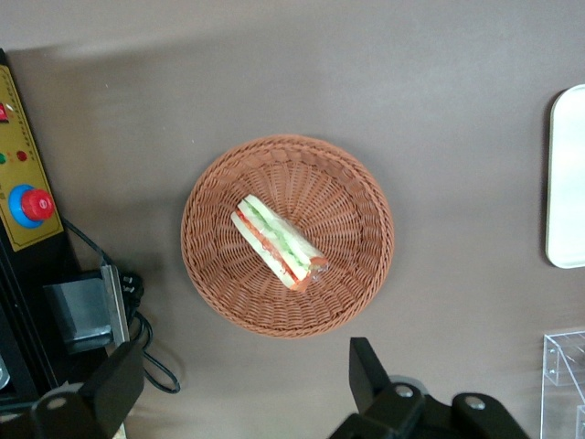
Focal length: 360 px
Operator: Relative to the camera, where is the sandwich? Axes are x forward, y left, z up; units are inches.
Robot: (17.5, 0.3, -1.5)
